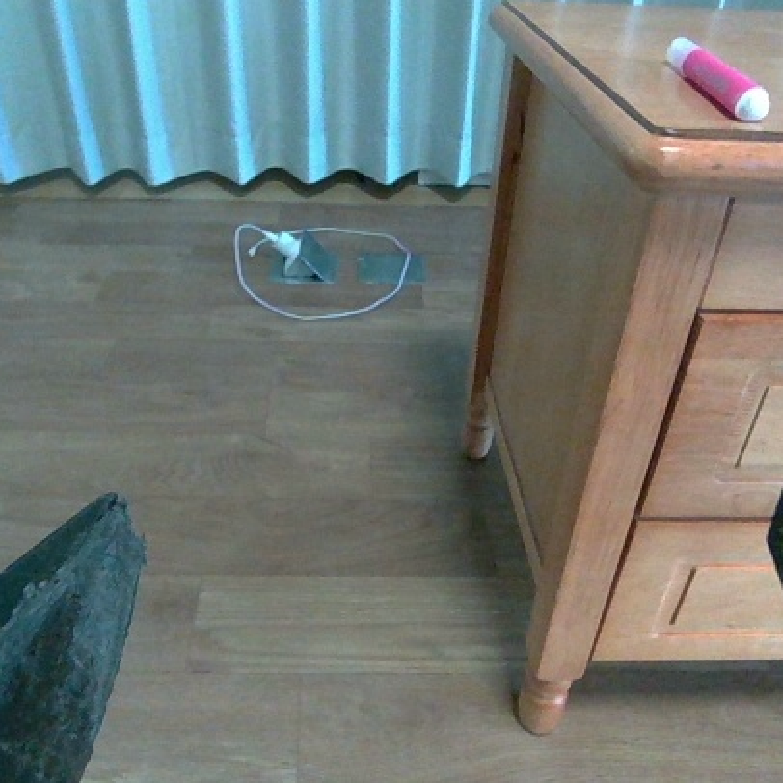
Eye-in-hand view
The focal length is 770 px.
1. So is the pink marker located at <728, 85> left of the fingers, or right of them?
right
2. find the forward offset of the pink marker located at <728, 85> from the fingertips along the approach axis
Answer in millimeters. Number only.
312
